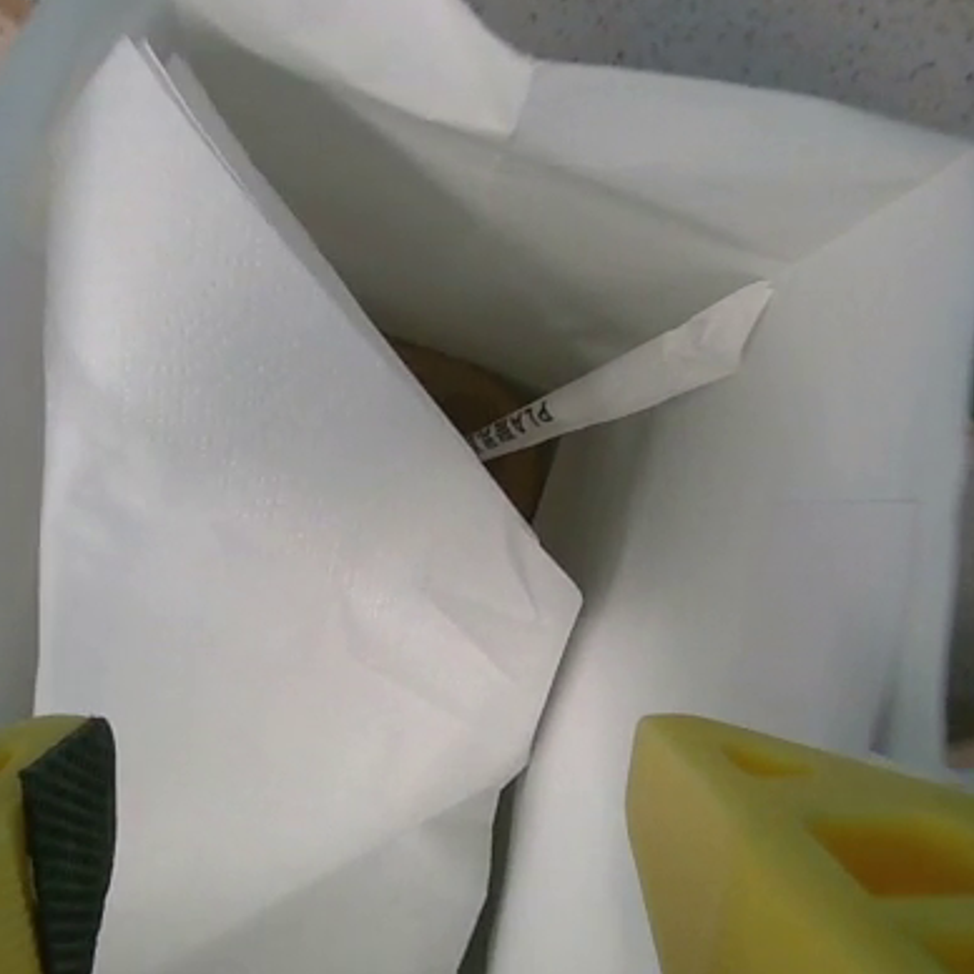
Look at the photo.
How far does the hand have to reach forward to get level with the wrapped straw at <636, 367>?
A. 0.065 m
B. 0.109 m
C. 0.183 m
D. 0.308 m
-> B
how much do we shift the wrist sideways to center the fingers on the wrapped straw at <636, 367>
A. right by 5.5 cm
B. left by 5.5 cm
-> A
